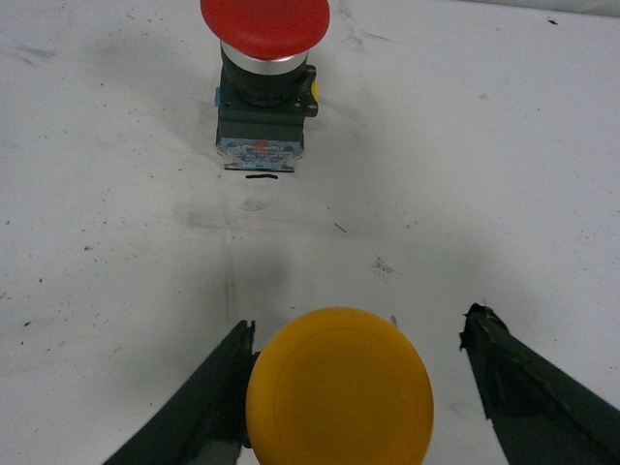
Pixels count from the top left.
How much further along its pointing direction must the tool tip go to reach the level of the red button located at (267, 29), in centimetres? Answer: 5.4
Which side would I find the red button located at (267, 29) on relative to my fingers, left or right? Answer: left
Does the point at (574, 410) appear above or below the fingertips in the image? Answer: below
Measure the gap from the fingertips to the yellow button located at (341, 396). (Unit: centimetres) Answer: 2.7
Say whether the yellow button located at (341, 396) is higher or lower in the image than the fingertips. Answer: lower
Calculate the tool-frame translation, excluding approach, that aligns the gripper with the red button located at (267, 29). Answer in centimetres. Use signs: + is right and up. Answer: -2.1, 6.6
